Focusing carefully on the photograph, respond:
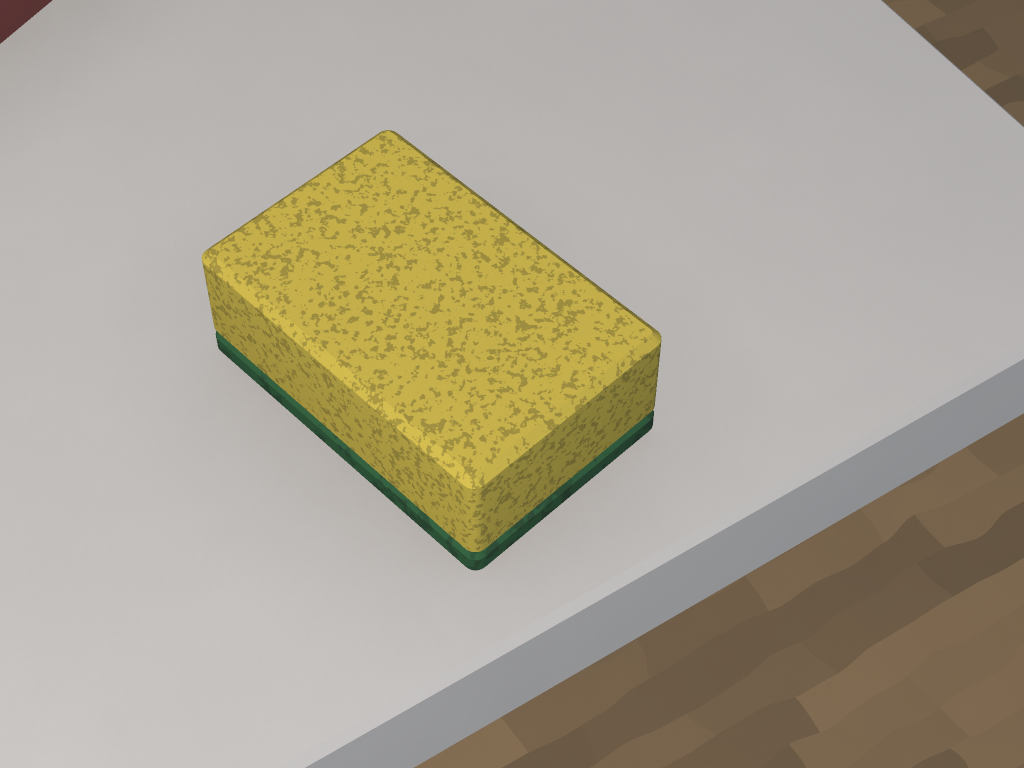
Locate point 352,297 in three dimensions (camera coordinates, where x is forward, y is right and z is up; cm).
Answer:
(41.3, -3.3, 1.8)

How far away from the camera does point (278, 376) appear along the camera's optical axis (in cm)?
42.8

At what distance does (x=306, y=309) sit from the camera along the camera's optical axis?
16.20 inches

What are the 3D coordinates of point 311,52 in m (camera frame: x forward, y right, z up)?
(0.505, -0.051, 0.084)

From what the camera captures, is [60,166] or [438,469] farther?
[60,166]

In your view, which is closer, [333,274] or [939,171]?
[333,274]

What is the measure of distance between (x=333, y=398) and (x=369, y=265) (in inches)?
1.17

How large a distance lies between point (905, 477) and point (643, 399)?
7.6 centimetres

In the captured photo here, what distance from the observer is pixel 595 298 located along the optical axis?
41.3 centimetres

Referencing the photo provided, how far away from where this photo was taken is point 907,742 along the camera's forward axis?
111.8 cm

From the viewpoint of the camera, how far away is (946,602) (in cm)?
117.3

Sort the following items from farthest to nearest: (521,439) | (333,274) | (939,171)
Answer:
(939,171) > (333,274) > (521,439)

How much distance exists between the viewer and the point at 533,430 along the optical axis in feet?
1.290

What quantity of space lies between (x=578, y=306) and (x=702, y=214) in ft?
0.236

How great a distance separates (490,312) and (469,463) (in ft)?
0.126

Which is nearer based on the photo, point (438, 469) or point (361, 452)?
point (438, 469)

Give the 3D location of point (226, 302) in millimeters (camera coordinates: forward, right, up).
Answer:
(425, -61, 17)

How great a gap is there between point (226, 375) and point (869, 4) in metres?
0.199

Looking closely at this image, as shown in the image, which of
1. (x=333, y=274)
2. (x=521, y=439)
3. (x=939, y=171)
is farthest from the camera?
(x=939, y=171)

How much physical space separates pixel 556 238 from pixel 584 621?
0.328 ft

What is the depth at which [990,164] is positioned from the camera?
482 millimetres

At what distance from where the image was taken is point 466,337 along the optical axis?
16.03 inches

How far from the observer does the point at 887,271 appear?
0.462 m
